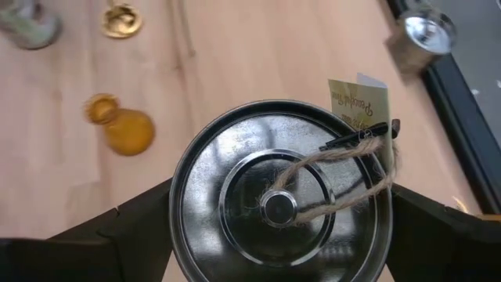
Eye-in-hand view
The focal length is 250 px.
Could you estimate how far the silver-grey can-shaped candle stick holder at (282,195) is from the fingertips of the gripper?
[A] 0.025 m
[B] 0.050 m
[A] 0.025 m

